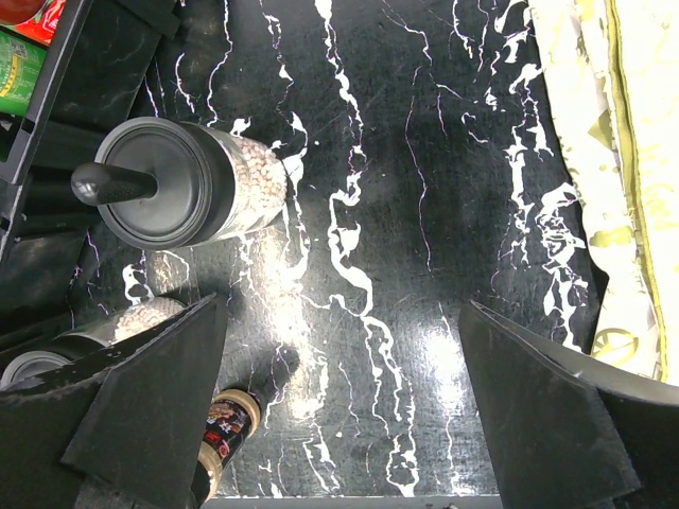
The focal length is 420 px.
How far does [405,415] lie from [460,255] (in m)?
0.12

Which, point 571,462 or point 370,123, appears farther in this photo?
point 370,123

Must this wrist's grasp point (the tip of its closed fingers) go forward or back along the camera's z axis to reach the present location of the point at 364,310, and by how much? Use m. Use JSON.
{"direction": "forward", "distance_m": 0.145}

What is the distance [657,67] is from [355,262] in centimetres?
19.6

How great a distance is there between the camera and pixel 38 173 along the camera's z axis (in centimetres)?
24.6

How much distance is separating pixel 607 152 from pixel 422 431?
21.7cm

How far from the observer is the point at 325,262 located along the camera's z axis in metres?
0.29

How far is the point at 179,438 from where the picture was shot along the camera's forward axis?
0.359 feet

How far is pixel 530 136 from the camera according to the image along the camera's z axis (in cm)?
25.7

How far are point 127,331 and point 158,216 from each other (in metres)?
0.11

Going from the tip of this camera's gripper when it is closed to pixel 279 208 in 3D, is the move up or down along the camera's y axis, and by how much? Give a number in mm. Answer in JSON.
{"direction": "up", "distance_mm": 54}

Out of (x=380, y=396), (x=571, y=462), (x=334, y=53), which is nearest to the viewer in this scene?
(x=571, y=462)

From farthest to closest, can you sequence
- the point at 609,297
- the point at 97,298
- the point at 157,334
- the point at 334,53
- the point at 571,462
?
the point at 97,298
the point at 334,53
the point at 609,297
the point at 157,334
the point at 571,462

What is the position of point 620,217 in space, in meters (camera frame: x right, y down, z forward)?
(0.152, -0.023, 0.226)

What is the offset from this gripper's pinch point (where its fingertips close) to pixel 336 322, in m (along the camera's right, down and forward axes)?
(-0.003, 0.026, 0.150)

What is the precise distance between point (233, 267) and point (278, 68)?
143 millimetres

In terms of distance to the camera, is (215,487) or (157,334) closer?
(157,334)

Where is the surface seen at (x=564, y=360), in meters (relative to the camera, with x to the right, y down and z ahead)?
(0.048, 0.022, 0.089)

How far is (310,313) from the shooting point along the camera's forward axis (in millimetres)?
301

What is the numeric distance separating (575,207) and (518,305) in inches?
2.83

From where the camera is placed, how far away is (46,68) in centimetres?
21.8

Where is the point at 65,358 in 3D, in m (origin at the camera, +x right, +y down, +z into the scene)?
(-0.145, 0.052, 0.213)

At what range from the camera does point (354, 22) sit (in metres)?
0.27

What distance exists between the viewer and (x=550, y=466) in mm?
83

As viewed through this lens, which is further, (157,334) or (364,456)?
(364,456)

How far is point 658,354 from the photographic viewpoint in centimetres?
23.7

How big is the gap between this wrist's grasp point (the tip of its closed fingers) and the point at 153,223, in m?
0.10
